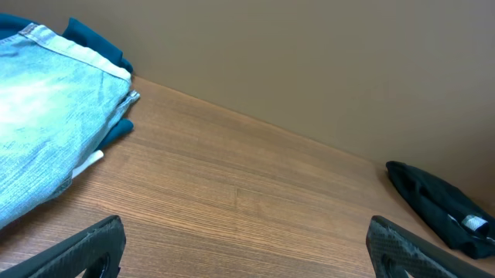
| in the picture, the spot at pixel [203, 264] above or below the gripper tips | Below |
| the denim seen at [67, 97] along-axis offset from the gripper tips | 269 millimetres |
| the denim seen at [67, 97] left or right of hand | Left |
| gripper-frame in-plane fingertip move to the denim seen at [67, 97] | 255 millimetres to the left / 28 millimetres down |
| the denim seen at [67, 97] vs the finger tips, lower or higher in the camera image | Higher |
